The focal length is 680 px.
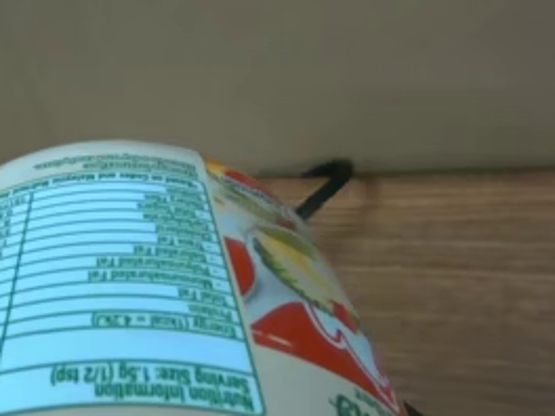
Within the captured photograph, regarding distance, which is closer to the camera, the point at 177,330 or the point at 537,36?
the point at 177,330

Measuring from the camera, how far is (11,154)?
0.260m

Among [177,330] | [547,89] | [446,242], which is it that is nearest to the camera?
[177,330]

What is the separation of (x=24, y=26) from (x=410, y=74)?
0.125 metres

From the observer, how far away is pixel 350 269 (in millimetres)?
259

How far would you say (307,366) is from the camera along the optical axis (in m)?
0.070

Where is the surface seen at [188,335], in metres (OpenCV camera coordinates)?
(-0.009, 0.012, 0.066)

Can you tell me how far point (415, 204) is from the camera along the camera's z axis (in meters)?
0.272

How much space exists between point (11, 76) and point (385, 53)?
123 mm

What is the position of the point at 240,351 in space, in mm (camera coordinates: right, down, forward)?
(-4, 14, 67)

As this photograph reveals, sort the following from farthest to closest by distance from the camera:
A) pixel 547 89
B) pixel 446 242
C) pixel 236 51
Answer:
pixel 446 242, pixel 547 89, pixel 236 51

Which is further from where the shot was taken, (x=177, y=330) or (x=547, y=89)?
(x=547, y=89)

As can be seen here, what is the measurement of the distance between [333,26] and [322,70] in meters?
0.019

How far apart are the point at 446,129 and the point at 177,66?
99 millimetres

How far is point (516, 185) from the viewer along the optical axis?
27.7 centimetres

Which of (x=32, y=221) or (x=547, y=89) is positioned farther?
(x=547, y=89)

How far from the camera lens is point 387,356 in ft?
0.797

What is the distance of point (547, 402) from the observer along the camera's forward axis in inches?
9.28

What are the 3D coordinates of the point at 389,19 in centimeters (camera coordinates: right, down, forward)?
(3.2, -5.6, 21.2)

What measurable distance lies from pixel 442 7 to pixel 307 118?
6.0 cm

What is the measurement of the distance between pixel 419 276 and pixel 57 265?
201 millimetres

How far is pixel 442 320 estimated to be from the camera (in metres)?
0.249

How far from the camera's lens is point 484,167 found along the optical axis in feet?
0.915
